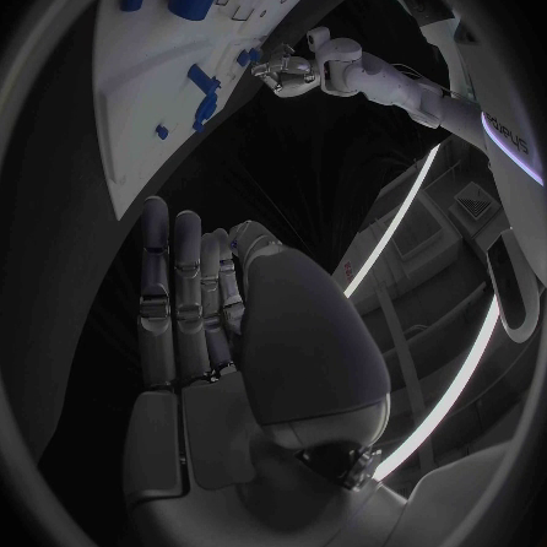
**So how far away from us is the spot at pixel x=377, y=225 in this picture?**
223.3 cm

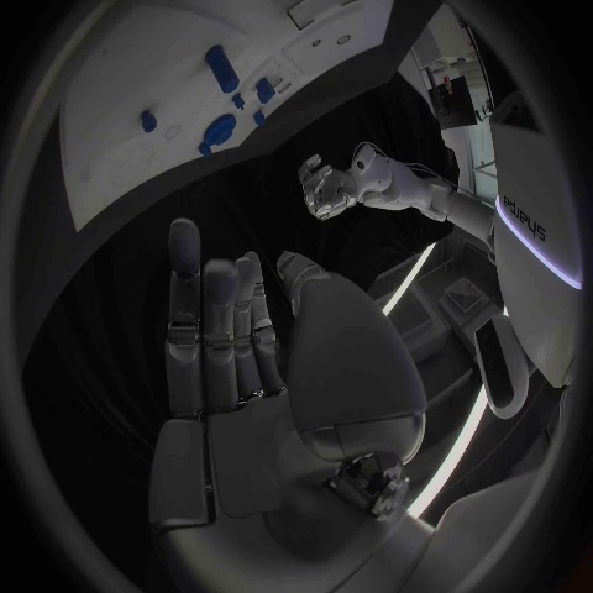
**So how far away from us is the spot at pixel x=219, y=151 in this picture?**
31.3 cm

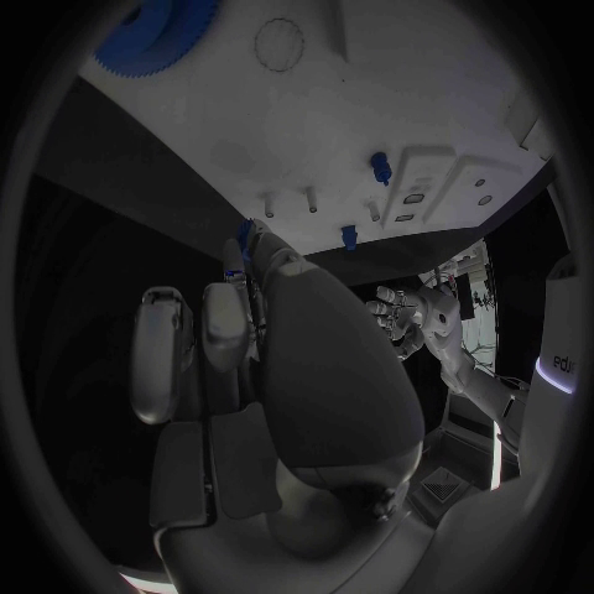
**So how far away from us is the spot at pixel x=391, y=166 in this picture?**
11.4 cm

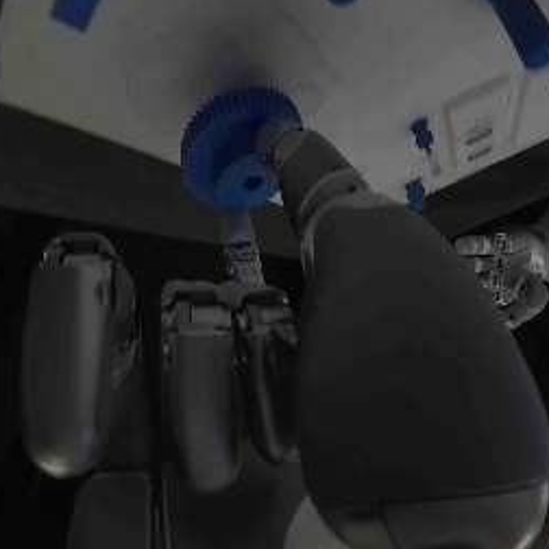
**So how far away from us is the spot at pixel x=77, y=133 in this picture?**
13.6 cm

